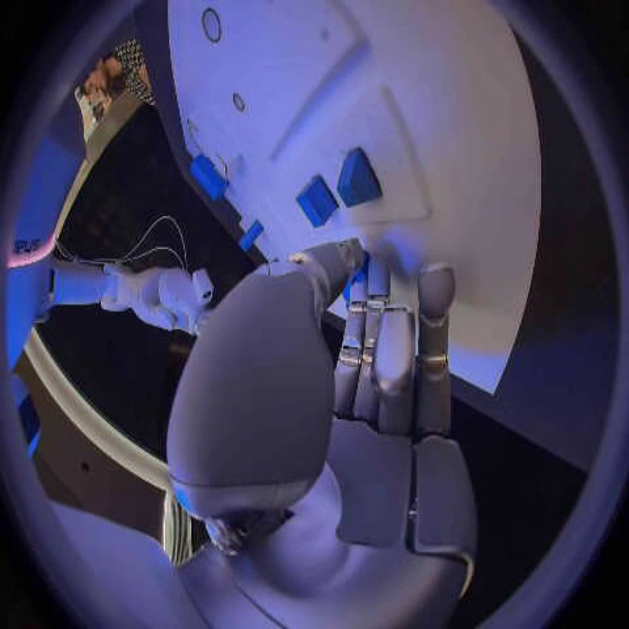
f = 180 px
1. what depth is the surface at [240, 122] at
10.2 cm
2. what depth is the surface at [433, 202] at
6.7 cm
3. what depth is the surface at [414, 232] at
8.7 cm
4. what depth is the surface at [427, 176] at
6.0 cm
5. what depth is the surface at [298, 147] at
9.4 cm
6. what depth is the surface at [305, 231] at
17.0 cm
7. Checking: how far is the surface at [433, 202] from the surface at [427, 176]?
1.1 cm
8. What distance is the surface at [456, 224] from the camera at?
6.5 cm
